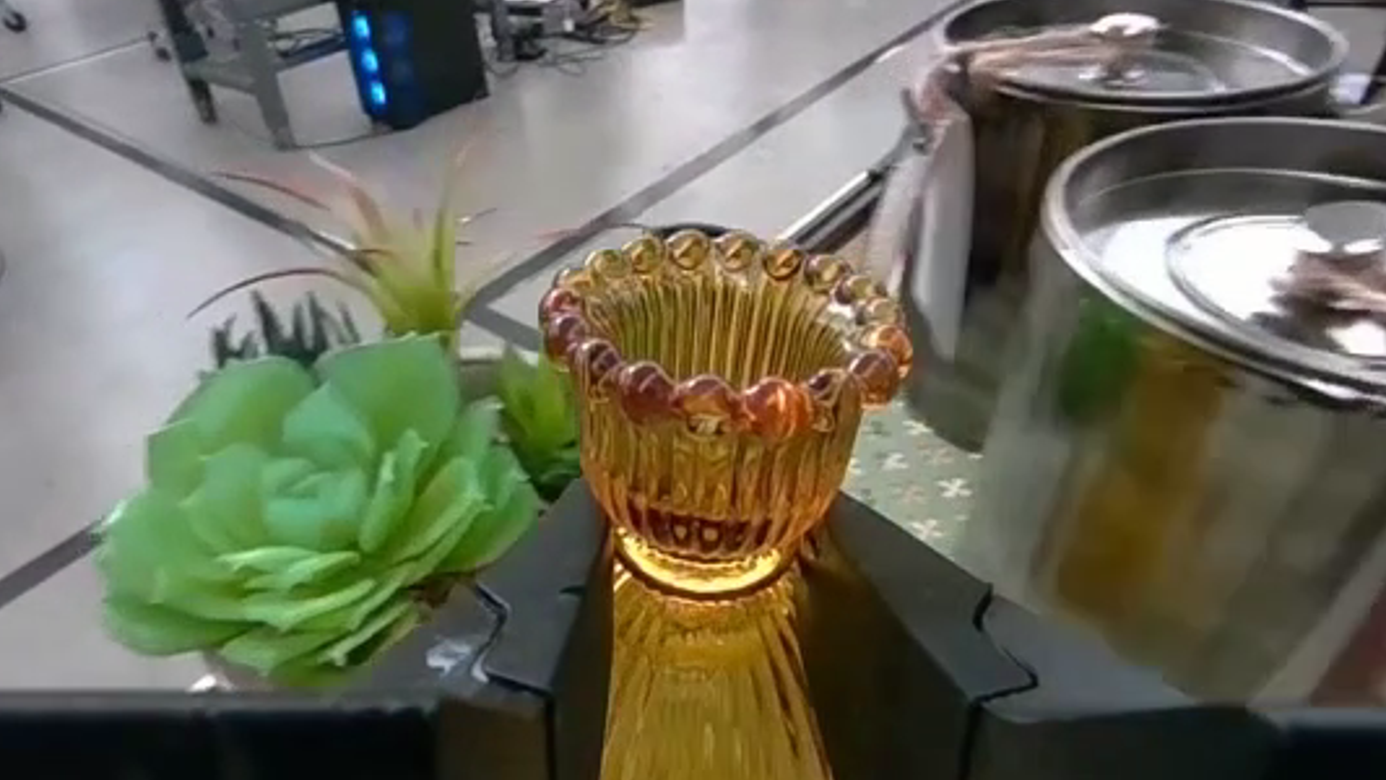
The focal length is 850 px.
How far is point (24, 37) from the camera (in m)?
4.433
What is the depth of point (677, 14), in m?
4.304
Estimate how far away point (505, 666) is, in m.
0.062
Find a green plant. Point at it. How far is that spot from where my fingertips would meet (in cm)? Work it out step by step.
Where the fingertips would meet: at (705, 539), depth ≈ 11.0 cm
Green plant: at (323, 490), depth ≈ 19.4 cm
Forward = object depth − fingertip depth = 19.4 − 11.0 = 8.4 cm
Right of the fingertips ≈ -8.0 cm
Down from the fingertips ≈ 0.4 cm
Distance = √(forward² + right² + down²) = √(8.4² + (-8.0)² + 0.4²) = 11.6 cm
